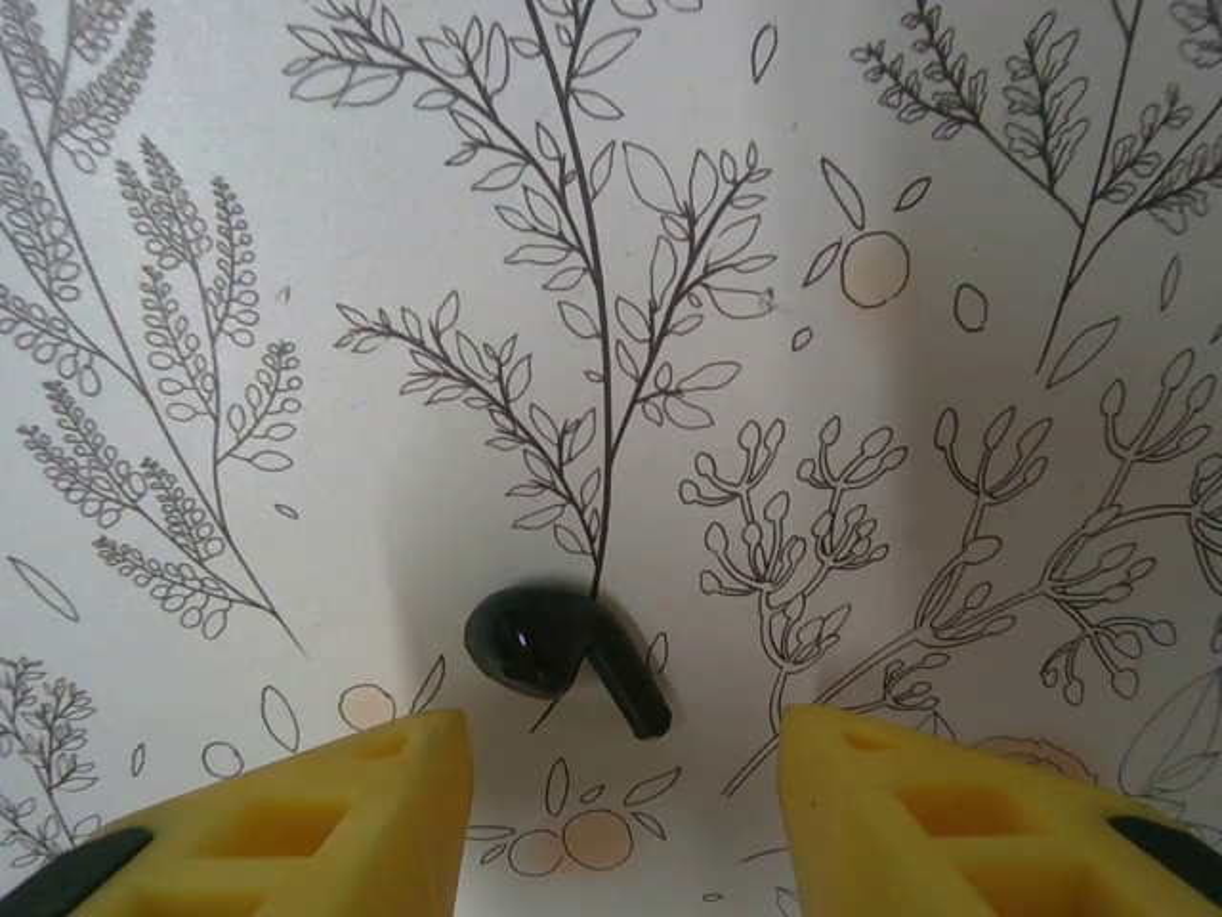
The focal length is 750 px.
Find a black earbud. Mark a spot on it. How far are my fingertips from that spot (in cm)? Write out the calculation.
Where the fingertips would meet: pixel (626, 742), depth ≈ 9.3 cm
Black earbud: pixel (531, 635), depth ≈ 9.6 cm
Ahead = object depth - fingertip depth = 9.6 - 9.3 = 0.3 cm
Right of the fingertips ≈ -1.2 cm
Down from the fingertips ≈ -1.3 cm
Straight-line distance = sqrt(ahead^2 + right^2 + down^2) = sqrt(0.3^2 + (-1.2)^2 + (-1.3)^2) = 1.8 cm
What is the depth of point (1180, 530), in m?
0.107
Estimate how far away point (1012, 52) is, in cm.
8.3
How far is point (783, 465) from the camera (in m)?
0.098
